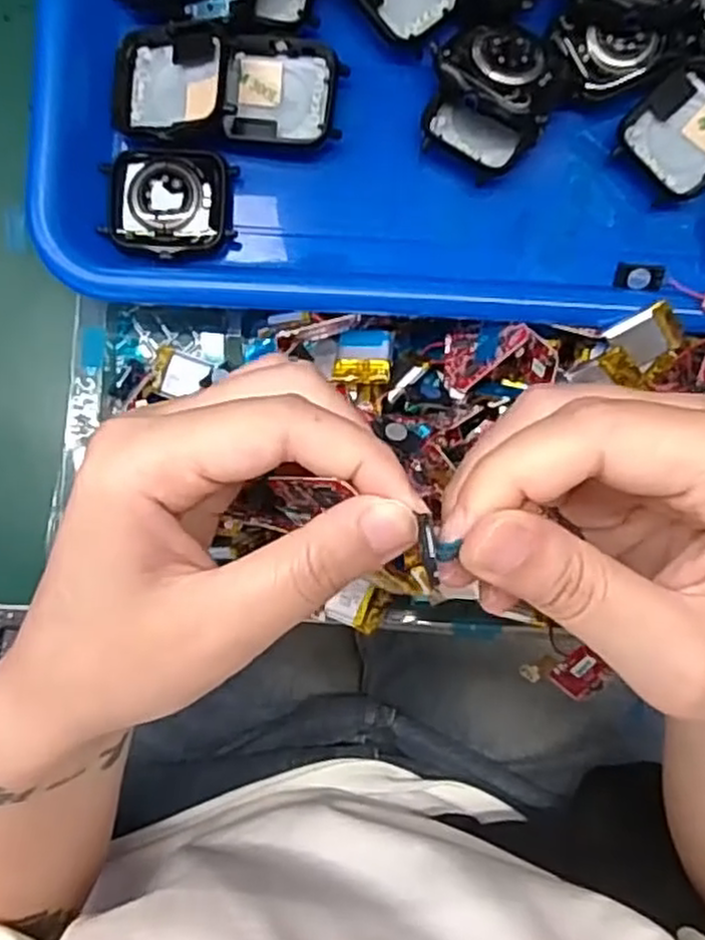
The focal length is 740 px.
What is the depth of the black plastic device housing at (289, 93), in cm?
25.5
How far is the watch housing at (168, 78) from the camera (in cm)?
25.1
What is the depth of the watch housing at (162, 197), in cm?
25.2
